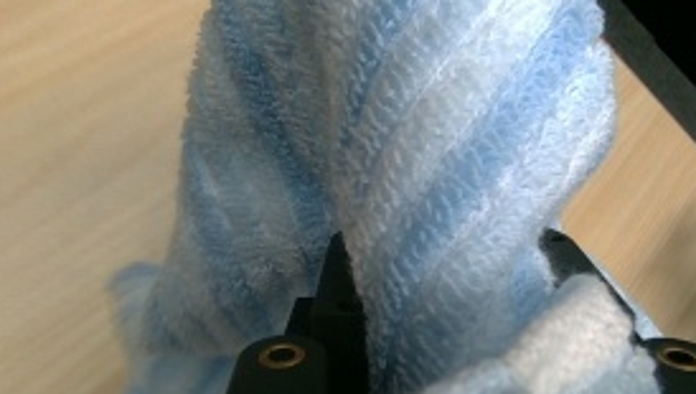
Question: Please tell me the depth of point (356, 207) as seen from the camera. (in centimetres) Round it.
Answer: 8

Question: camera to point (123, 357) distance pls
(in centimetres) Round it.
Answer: 22

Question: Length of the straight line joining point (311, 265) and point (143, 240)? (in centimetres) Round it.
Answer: 15

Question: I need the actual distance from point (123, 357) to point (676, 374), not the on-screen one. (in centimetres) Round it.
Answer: 21

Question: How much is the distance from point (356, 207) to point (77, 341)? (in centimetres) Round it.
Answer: 19

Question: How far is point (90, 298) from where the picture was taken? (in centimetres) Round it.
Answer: 23

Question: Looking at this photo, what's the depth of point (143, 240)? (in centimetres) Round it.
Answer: 24

